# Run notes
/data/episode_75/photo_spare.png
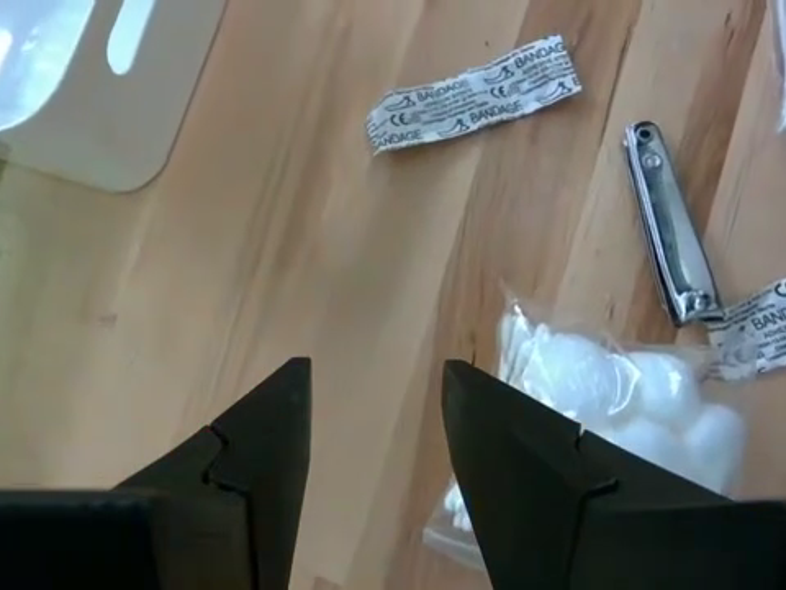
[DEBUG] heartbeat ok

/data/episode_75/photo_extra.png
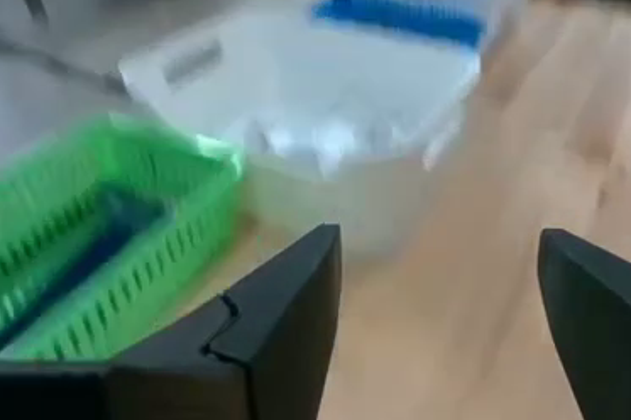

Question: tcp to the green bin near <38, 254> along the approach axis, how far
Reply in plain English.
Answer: Still 17 cm.

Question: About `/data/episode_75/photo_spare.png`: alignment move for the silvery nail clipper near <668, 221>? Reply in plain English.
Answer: 11 cm to the right and 2 cm up, then it's aligned.

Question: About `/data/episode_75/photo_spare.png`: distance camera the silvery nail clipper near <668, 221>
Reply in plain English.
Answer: Depth: 19 cm.

